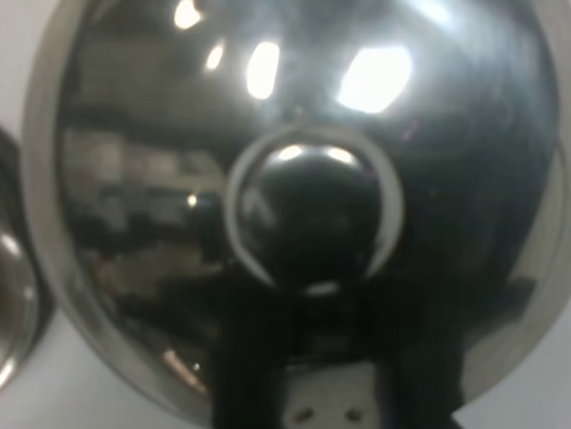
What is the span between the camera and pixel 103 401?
234 mm

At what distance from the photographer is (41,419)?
0.726ft

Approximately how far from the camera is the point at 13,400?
0.21 metres

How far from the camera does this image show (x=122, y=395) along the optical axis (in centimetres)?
23.7

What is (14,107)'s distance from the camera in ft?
0.63
